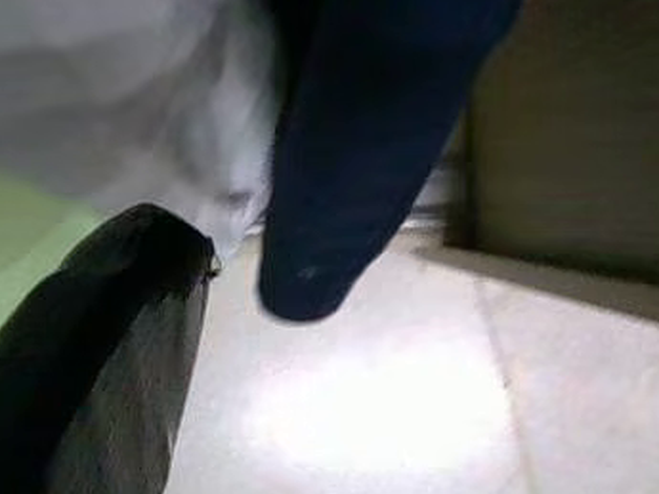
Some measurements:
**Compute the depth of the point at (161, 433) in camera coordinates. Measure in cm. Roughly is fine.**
9

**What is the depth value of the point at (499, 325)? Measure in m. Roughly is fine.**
0.75

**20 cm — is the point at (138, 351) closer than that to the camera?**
yes

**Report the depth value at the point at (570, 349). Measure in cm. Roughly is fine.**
76

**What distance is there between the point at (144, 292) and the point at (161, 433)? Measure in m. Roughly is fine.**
0.02

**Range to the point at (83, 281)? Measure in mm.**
76

